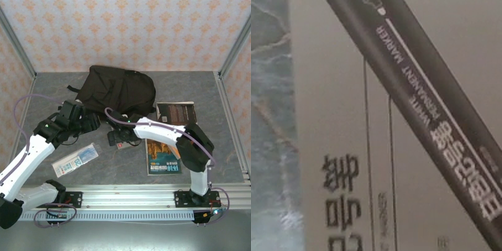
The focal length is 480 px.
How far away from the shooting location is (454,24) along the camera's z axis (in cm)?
10.3

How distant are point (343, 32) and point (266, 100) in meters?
0.05

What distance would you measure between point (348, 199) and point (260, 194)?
52 millimetres

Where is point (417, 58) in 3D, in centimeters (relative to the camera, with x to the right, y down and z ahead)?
(0.9, -1.4, 10.4)

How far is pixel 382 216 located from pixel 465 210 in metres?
0.02

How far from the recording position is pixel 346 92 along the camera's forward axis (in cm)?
10.8

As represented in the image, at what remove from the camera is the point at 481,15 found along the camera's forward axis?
0.10 metres

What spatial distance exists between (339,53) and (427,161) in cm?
3.0

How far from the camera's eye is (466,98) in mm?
102

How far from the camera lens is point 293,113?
14.9 centimetres

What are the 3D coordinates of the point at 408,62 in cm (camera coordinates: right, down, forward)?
(0.7, -1.3, 10.5)

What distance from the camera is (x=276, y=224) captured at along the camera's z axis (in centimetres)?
15.2

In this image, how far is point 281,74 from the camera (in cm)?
14.9

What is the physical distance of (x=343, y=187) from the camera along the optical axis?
109 mm

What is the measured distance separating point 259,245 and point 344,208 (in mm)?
56

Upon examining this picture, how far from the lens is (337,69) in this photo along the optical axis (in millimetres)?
108

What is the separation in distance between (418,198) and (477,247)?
0.67 inches

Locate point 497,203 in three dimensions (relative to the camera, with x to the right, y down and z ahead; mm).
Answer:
(26, 17, 102)
